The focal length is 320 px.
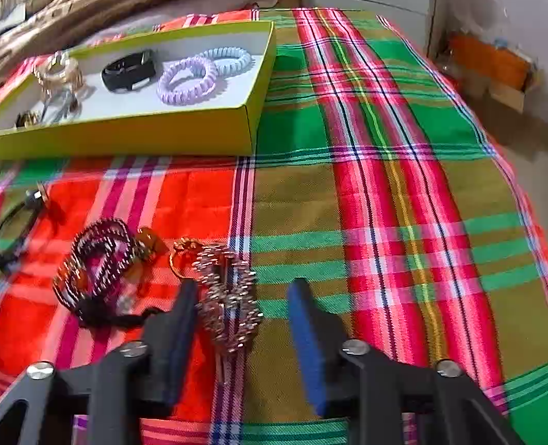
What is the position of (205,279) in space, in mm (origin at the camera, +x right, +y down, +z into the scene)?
(-29, 25, 134)

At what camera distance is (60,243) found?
15.0cm

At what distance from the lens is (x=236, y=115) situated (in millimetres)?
156

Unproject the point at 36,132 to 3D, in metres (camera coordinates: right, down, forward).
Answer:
(-0.166, -0.063, 0.172)

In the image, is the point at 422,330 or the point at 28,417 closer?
the point at 28,417

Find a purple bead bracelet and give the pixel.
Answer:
[99, 265]

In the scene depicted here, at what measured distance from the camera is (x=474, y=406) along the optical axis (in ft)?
0.184

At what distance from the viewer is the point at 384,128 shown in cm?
18.8

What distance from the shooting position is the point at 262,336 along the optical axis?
0.120 m

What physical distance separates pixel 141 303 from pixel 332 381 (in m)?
0.093

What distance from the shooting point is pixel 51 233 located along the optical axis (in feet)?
0.504

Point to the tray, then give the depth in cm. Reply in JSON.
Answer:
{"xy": [120, 134], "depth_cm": 17.0}

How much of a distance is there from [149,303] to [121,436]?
0.286ft

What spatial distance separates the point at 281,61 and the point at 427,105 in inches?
5.23

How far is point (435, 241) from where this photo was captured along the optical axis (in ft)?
0.457

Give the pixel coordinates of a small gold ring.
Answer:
[184, 255]

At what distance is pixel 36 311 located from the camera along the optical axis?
12.3cm

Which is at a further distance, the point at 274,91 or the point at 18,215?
the point at 274,91

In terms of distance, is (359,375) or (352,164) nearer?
(359,375)

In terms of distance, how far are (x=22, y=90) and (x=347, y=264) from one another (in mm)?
367
